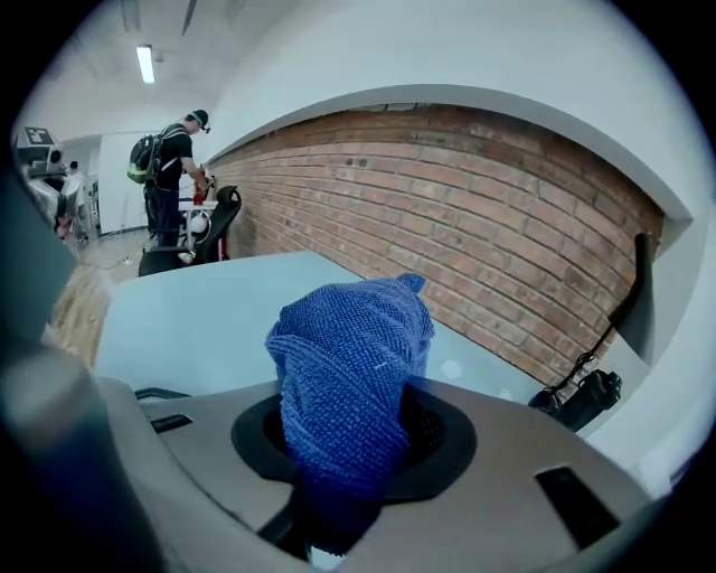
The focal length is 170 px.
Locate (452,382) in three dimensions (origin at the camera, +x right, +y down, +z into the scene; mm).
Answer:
(209, 217, 320)

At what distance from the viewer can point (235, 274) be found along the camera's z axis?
0.47 meters

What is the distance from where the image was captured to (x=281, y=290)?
46.5cm

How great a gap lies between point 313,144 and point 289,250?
0.61 meters

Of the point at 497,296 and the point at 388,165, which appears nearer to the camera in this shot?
the point at 497,296

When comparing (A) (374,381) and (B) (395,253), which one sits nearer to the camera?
(A) (374,381)

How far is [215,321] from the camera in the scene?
0.962 ft

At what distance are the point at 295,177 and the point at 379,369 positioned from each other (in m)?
1.06

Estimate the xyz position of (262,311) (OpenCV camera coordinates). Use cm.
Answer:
(-23.1, 6.3, 36.7)

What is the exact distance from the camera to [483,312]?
0.45 metres

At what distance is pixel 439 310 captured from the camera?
53.2 cm

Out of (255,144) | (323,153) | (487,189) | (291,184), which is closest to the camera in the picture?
(487,189)

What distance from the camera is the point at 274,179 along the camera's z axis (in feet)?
3.15

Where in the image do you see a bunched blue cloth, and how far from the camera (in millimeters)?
[348, 369], 74 millimeters

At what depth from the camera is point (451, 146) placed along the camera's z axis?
15.23 inches

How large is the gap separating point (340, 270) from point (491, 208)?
57.6 centimetres

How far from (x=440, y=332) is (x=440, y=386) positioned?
46.1 centimetres

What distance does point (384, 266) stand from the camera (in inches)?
24.52
